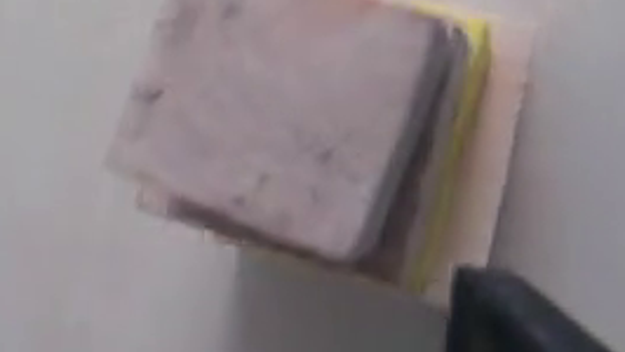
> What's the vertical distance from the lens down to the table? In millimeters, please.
393 millimetres
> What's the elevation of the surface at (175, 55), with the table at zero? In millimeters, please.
228 millimetres
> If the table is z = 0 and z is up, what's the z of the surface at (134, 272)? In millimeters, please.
0 millimetres
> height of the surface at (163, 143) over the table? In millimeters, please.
228 millimetres
